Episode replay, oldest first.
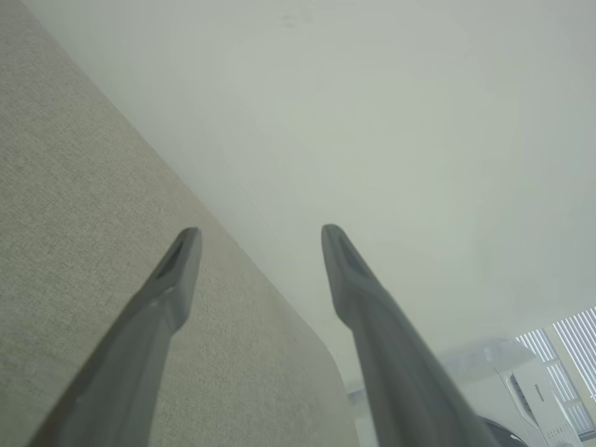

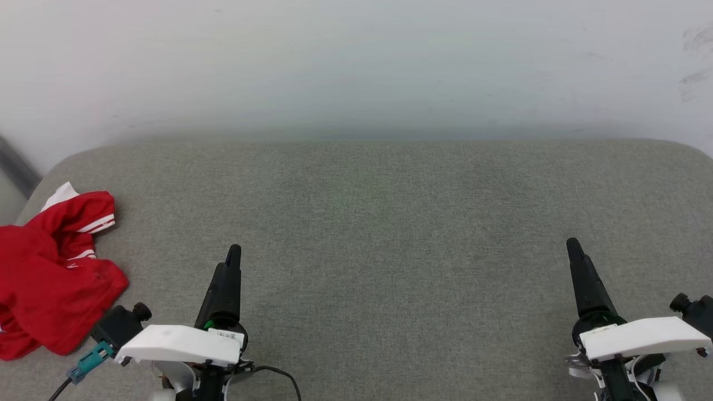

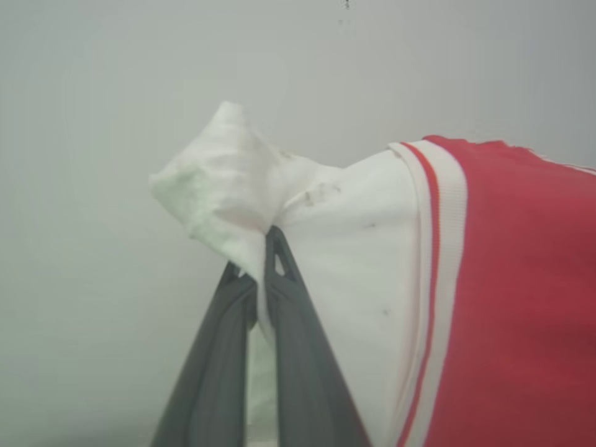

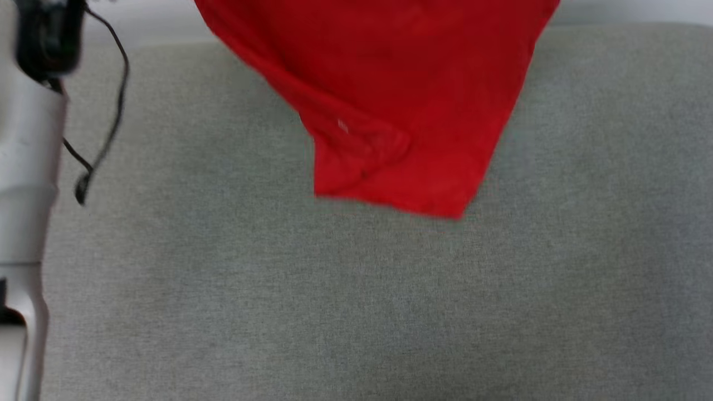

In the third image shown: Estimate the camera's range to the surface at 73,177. 34.5 cm.
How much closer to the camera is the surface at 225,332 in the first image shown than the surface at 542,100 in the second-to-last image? 7.4 cm.
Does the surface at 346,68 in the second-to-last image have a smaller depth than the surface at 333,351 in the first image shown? Yes.
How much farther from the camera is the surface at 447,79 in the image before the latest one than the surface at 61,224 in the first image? 18.1 cm.
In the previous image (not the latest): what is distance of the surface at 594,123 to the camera 42.6 cm.
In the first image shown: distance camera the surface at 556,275 100.5 cm.
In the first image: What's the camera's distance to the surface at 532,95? 64.3 cm.
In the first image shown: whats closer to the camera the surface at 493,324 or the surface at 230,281 The surface at 230,281.
